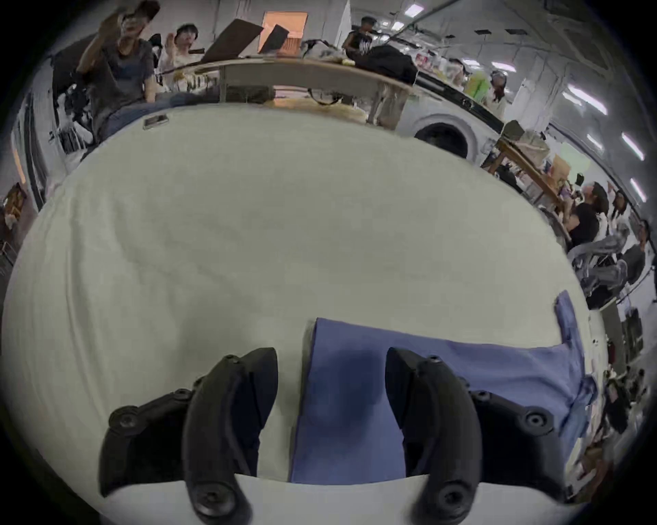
When you look at this picture and think about how far things are from the camera, which would you say is nearer, point (304,124) or point (466,224)? In the depth comparison of point (304,124) and point (466,224), the closer one is point (466,224).
the camera and point (442,201) more than 50 cm apart? Answer yes or no. no
Point (412,193) and point (362,152): which of them is farther from the lens? Of point (412,193) and point (362,152), the one with the larger depth is point (362,152).
distance from point (362,152) to point (412,193)? Between point (362,152) and point (412,193), the distance is 12.8 cm.
